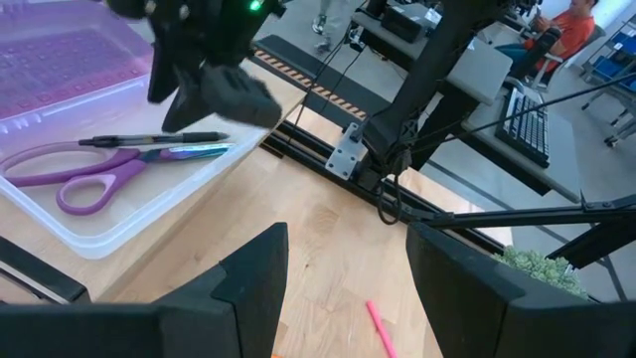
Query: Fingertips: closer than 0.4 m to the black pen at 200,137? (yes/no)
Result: yes
